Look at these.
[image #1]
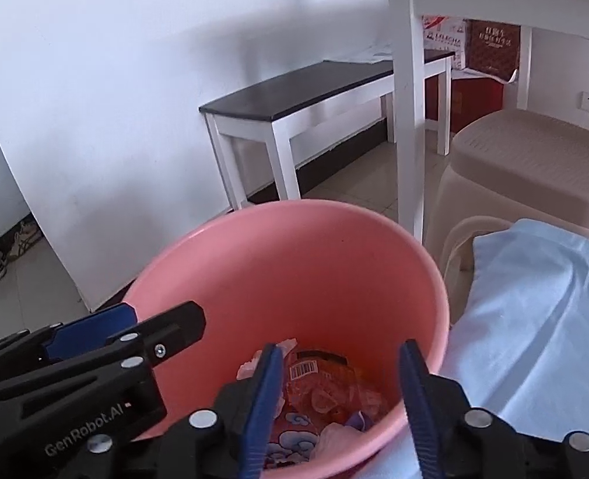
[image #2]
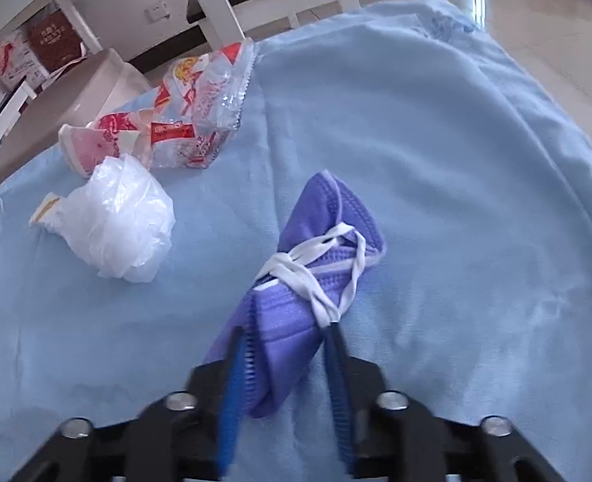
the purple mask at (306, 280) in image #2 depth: 12.1 cm
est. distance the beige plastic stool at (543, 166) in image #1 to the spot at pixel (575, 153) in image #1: 9.2 cm
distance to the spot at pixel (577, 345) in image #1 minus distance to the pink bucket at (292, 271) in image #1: -14.8 cm
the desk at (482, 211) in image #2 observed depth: 14.3 cm
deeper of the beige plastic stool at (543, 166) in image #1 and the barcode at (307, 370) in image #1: the beige plastic stool
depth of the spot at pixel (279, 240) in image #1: 31.3 cm
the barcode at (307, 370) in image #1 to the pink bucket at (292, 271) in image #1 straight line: 9.3 cm
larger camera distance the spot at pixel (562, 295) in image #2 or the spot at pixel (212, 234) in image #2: the spot at pixel (212, 234) in image #2
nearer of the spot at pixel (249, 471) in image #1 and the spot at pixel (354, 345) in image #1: the spot at pixel (249, 471) in image #1
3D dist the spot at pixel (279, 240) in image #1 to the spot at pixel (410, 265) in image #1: 12.4 cm
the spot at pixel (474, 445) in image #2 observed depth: 6.5 cm
